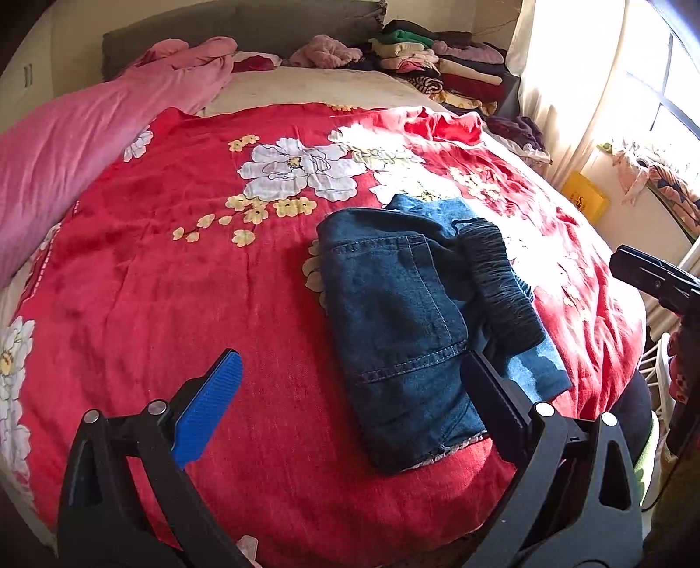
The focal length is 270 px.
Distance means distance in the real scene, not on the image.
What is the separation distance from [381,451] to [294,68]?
5.676ft

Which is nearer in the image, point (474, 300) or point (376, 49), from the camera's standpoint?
point (474, 300)

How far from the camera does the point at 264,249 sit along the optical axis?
0.766 ft

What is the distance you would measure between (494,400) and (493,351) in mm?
89

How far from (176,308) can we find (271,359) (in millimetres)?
92

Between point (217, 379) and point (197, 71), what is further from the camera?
point (197, 71)

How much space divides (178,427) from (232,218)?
0.234 m

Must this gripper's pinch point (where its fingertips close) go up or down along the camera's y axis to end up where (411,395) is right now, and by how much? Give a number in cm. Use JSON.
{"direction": "down", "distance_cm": 3.1}

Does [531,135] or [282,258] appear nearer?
[282,258]

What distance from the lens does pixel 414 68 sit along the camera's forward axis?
1.254m

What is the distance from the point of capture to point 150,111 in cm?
37.9

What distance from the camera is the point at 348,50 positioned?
1242mm

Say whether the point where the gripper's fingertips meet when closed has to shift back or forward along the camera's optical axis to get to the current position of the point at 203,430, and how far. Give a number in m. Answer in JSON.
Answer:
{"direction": "back", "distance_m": 0.059}

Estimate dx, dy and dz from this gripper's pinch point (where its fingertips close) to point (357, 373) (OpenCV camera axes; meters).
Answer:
(0.005, 0.021, 0.024)

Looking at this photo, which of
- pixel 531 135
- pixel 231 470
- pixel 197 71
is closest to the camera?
pixel 231 470

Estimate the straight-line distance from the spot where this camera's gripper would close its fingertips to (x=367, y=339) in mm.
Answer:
34

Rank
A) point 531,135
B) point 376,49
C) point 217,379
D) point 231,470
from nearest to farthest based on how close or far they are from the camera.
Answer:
point 217,379, point 231,470, point 531,135, point 376,49

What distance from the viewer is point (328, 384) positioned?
16.8 cm

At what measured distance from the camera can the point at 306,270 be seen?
0.224 m

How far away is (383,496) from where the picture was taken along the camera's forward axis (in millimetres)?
127

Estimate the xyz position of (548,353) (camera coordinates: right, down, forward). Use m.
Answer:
(0.178, 0.065, 0.186)

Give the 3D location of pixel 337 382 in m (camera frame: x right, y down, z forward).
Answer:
(-0.008, 0.068, 0.170)

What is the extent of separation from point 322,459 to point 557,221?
465 millimetres

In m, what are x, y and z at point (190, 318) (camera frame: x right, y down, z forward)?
(-0.122, 0.030, 0.181)

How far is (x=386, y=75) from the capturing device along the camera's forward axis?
126.9cm

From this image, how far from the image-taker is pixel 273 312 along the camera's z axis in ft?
0.641

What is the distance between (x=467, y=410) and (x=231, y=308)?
179 mm
